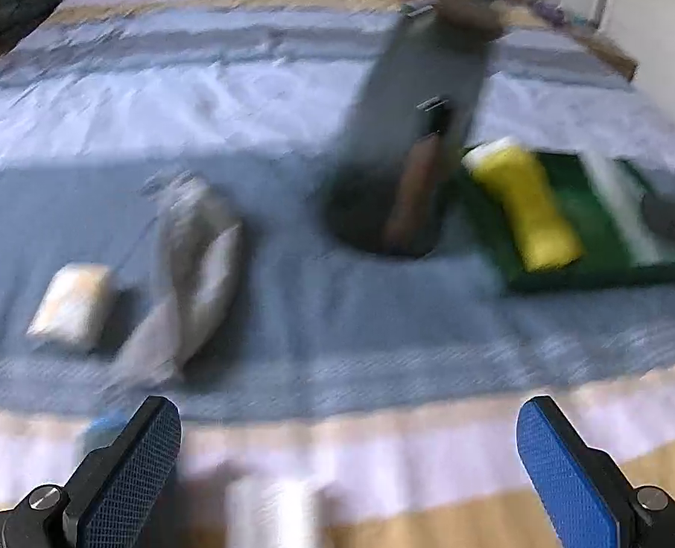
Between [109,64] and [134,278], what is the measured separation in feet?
2.043

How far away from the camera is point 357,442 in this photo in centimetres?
29.1

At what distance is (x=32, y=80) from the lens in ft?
2.331

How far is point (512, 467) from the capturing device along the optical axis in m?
0.282

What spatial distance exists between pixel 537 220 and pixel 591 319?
0.368 ft

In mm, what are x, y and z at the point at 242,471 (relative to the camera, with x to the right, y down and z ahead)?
(-61, 126, 270)

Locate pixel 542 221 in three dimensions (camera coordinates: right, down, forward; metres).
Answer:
(0.204, -0.053, 0.426)

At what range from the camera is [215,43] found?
0.834m

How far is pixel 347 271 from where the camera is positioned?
398mm

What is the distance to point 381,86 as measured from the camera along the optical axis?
33.6 cm

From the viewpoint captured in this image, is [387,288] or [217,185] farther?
[217,185]

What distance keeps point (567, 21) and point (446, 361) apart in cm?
205.2

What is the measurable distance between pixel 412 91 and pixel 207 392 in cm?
26.2

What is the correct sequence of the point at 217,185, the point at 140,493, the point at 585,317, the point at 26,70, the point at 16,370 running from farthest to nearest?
the point at 26,70, the point at 217,185, the point at 585,317, the point at 16,370, the point at 140,493

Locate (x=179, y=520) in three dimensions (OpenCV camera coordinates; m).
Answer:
(-0.097, 0.151, 0.243)

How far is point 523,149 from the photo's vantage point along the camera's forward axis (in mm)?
497

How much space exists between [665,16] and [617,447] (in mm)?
1942

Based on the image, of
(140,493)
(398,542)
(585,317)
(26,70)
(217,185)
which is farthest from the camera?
(26,70)

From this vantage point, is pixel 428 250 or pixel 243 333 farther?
pixel 428 250

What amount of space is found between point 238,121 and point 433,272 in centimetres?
34.2

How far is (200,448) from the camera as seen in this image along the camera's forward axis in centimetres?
27.8

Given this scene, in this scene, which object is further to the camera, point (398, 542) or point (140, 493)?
point (398, 542)

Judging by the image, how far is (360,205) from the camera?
0.389m
